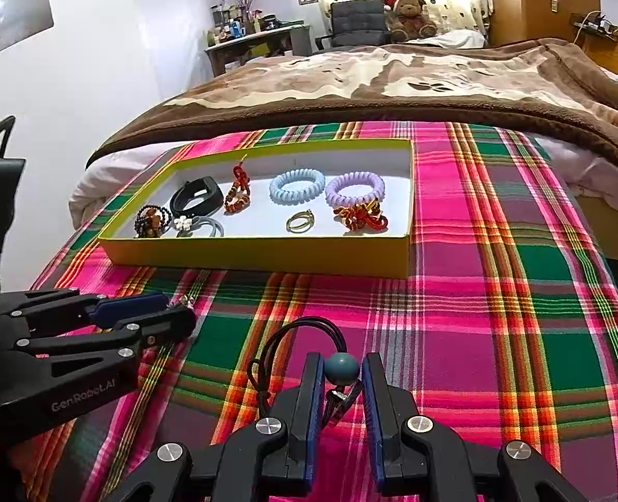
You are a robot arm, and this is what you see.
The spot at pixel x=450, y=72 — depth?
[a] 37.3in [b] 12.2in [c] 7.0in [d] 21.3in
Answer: [a] 37.3in
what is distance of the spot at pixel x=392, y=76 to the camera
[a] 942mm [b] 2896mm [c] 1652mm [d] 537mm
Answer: [a] 942mm
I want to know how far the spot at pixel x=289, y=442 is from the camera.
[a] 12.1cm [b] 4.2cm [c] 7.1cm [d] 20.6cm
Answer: [c] 7.1cm
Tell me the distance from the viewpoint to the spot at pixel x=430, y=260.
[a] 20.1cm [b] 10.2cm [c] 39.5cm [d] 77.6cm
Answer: [a] 20.1cm
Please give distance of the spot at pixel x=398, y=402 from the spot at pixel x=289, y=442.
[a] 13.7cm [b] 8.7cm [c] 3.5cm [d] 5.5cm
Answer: [c] 3.5cm
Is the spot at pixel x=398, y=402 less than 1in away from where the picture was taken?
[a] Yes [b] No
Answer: [b] No
